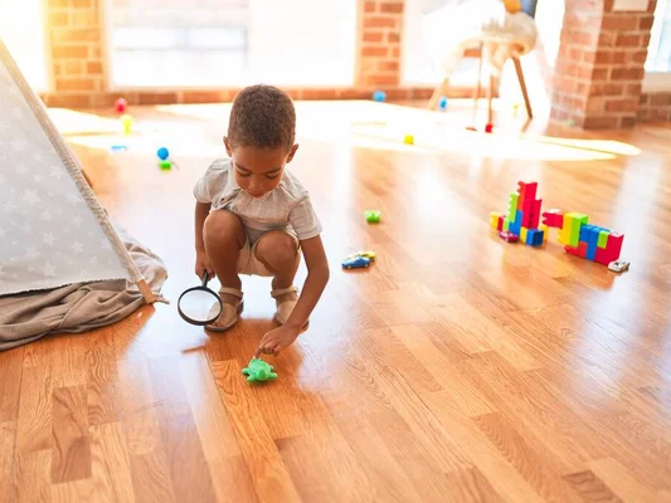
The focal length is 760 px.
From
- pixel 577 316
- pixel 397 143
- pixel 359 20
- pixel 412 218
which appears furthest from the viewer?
pixel 359 20

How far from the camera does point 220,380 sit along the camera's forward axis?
61.2 inches

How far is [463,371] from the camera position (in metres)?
1.63

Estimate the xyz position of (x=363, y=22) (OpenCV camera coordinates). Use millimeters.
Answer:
(167, -1391, 4626)

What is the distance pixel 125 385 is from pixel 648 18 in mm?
3603

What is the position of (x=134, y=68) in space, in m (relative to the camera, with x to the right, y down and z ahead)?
(-1.33, -1.21, 5.02)

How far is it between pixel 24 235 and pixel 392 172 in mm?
1711

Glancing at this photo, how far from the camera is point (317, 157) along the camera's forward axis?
3345 mm

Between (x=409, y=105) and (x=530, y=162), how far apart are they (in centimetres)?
139

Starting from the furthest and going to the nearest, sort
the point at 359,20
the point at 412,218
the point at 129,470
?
1. the point at 359,20
2. the point at 412,218
3. the point at 129,470

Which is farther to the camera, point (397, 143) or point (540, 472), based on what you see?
point (397, 143)

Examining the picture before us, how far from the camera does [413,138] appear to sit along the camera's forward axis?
372 centimetres

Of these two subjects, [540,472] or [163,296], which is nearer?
[540,472]

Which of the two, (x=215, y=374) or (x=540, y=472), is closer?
(x=540, y=472)

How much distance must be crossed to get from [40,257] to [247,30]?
342 cm

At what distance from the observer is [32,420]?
1.39 m

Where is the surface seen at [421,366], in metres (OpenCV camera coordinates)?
(0.18, 0.25, 1.64)

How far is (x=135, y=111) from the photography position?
13.9 ft

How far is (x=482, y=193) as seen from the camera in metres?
2.92

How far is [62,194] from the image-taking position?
1805 mm

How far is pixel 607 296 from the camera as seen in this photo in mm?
2037

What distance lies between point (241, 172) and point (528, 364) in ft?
2.43

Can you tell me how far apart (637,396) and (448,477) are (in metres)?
0.50
